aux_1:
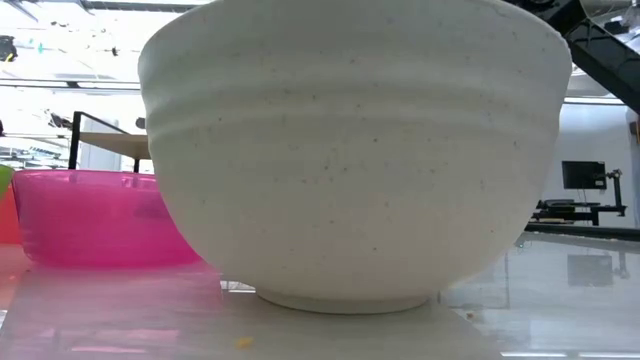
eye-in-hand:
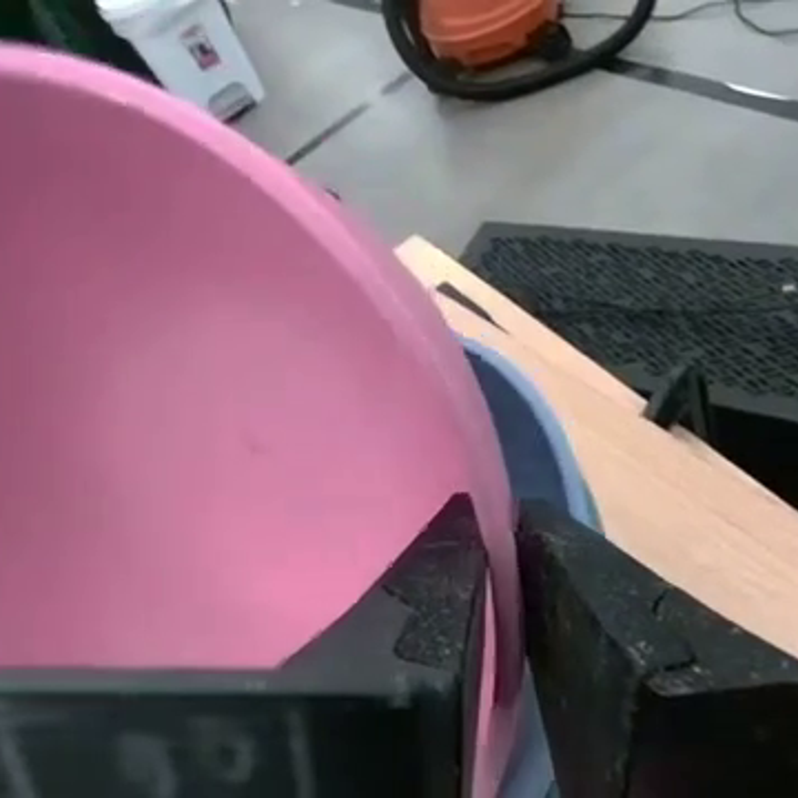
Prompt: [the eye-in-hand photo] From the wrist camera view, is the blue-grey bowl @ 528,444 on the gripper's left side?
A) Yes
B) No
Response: B) No

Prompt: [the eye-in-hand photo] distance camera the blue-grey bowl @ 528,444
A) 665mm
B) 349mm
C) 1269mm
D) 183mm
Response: D) 183mm

